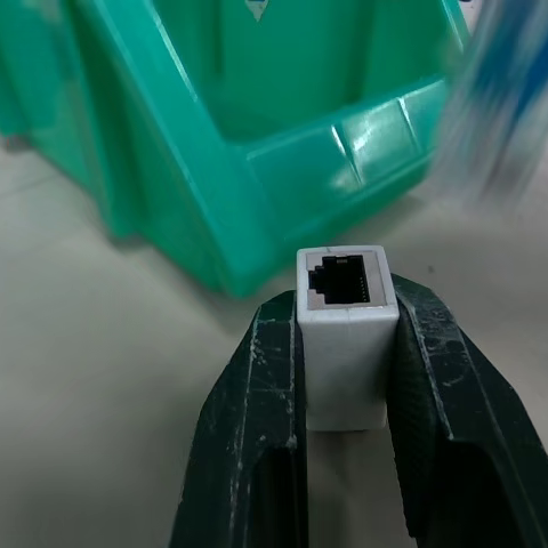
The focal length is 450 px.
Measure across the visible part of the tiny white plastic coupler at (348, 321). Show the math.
True span ≈ 3.7 cm
Endpoints: (348, 247), (348, 430)
Span in pixels = 430 - 247 = 183 px
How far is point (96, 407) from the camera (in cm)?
9.5
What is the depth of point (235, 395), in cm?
6.3
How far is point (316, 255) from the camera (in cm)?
9.2
